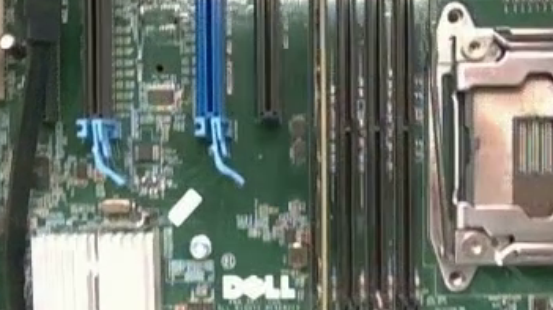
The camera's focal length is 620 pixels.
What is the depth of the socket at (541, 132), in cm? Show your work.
True size ≈ 8.4 cm
Endpoints: (541, 27), (541, 265)
Apparent size = 265 - 27 = 238 px
Distance = focal length * true size / apparent size = 620 * 8.4 / 238 = 21.9 cm
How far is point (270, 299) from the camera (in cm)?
22.6
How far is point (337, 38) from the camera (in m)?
0.221
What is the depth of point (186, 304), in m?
0.227
